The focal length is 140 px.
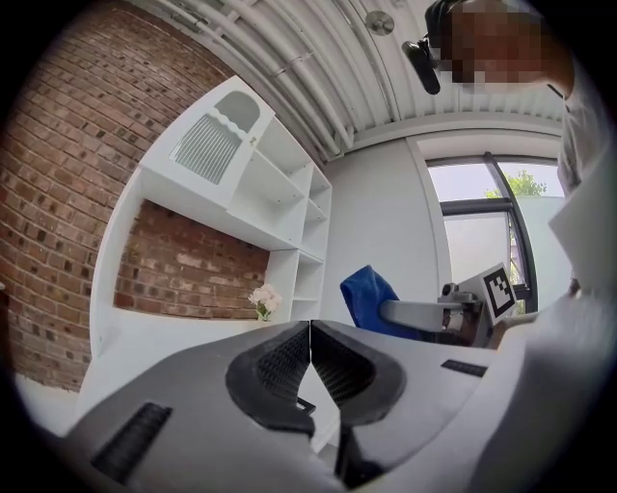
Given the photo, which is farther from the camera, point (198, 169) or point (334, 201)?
point (334, 201)

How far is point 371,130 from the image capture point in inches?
56.70

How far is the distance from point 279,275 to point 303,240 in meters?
0.419

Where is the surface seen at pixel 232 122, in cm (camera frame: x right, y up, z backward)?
(-30.4, 49.8, -43.7)

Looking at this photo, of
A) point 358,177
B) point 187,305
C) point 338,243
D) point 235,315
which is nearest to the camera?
point 187,305

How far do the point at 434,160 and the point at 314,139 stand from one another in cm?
145.9

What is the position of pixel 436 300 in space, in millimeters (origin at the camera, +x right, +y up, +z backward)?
(873, -372, -778)

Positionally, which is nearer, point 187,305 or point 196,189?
point 196,189

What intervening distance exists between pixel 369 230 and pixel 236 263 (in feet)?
3.490

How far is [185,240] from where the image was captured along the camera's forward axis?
22.36 inches

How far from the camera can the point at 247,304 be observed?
0.819 m

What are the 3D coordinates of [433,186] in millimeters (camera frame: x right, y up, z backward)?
(1090, 533, -994)

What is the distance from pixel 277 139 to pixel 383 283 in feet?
3.283

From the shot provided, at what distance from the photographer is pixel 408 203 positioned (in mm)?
1093

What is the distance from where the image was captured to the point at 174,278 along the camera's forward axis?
0.515 meters

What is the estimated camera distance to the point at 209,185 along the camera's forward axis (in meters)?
0.390

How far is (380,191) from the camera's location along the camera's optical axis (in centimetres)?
127.5

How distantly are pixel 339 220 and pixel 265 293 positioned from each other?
1.058 meters

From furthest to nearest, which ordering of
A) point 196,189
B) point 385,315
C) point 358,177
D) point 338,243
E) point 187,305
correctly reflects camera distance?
point 358,177 > point 338,243 > point 187,305 > point 196,189 > point 385,315

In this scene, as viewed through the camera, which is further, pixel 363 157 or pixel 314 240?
pixel 363 157

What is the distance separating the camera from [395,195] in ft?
3.856

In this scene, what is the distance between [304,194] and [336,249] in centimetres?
65.1

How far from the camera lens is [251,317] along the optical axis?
0.831 m
